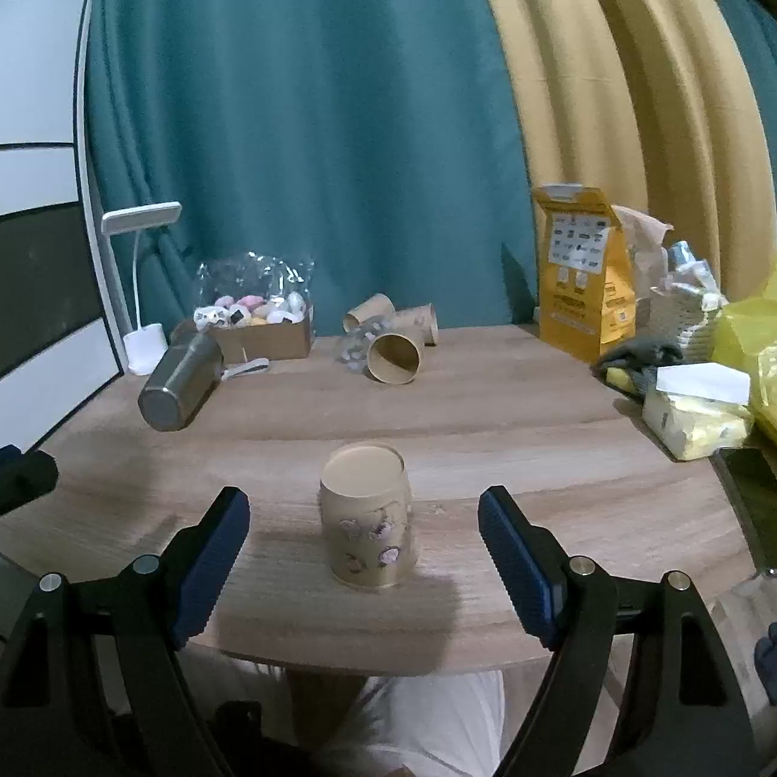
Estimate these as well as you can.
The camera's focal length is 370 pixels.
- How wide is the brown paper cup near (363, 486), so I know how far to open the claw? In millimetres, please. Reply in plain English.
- About 57 mm, judging by the image.
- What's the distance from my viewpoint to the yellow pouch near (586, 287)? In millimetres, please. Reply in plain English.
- Looks like 442 mm.
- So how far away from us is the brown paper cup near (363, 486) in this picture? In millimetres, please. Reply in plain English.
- The brown paper cup near (363, 486) sits about 211 mm away.
